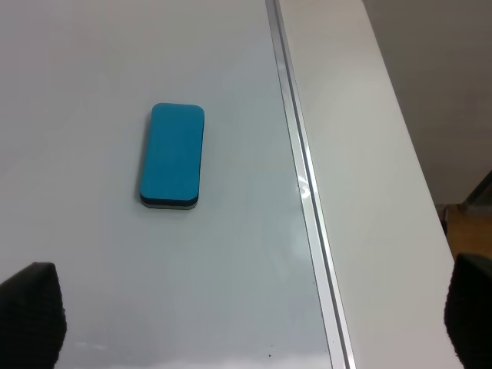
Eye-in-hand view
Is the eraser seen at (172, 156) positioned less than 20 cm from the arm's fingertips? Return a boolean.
false
